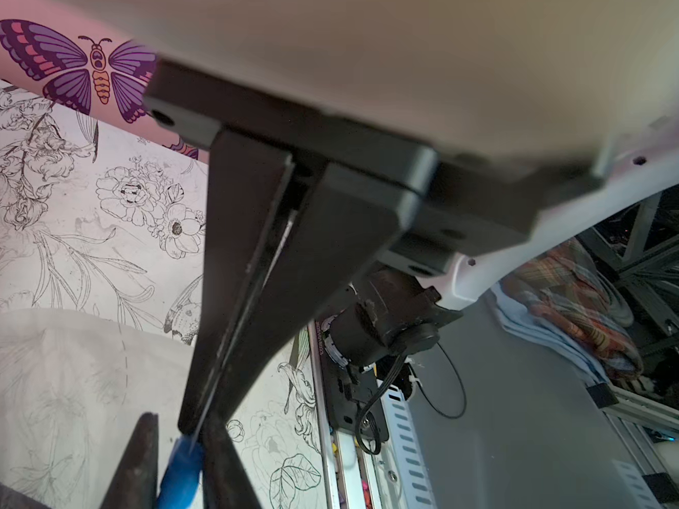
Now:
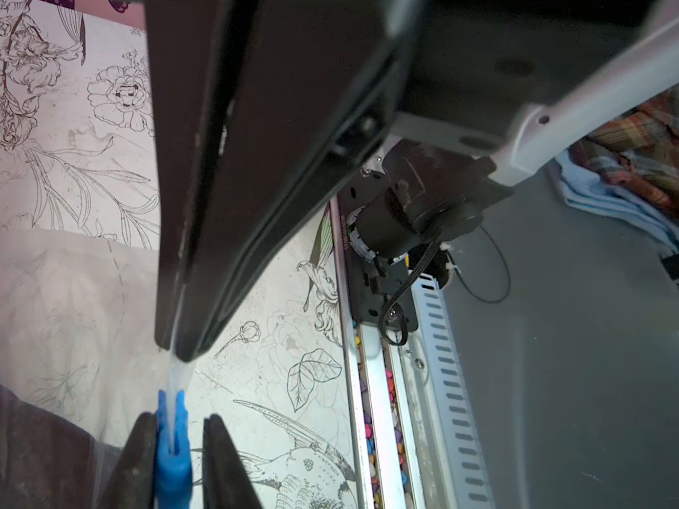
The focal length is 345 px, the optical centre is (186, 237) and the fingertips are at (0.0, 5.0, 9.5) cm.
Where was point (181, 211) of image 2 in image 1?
[224, 319]
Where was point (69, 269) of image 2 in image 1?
[66, 350]
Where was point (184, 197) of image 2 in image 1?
[229, 309]
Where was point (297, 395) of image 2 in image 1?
[279, 503]
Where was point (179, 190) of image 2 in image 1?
[225, 303]
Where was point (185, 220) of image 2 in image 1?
[227, 327]
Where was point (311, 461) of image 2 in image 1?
out of view
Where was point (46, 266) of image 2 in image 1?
[43, 345]
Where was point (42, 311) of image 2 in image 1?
[32, 393]
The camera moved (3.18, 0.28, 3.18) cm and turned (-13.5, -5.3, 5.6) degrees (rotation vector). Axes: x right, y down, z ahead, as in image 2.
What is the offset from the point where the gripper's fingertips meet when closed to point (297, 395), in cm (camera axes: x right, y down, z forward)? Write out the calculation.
In image 1: (279, 503)
Lens distortion: small
With the camera's turn undone = (279, 503) rotated by (13.5, 5.3, -5.6) degrees = (319, 387)
Parallax in x = 319 − 297 = 22 px
Pixels from centre = 319 − 186 = 133 px
Depth = (focal length × move right − pixels from centre × move ahead) ÷ parallax = (345 × 3.18 − 133 × 3.18) ÷ 22 = (1097.1 − 422.94) ÷ 22 = 674.16 ÷ 22 = 30.6 cm
Right of the camera ≈ 9.9 cm
Down from the camera ≈ 13.2 cm
Offset = (right, down, depth) − fingertips = (9.9, 13.2, 30.6) − (0.0, 5.0, 9.5) = (9.9, 8.2, 21.1) cm
Between the fingers? no
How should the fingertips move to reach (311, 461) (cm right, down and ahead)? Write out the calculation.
In image 1: out of view, so can't triangulate
Depth ≈ 29.1 cm
Right of the camera ≈ 10.7 cm
Down from the camera ≈ 17.8 cm
Offset = (right, down, depth) − fingertips = (10.7, 17.8, 29.1) − (0.0, 5.0, 9.5) = (10.7, 12.8, 19.6) cm
Between the fingers? no
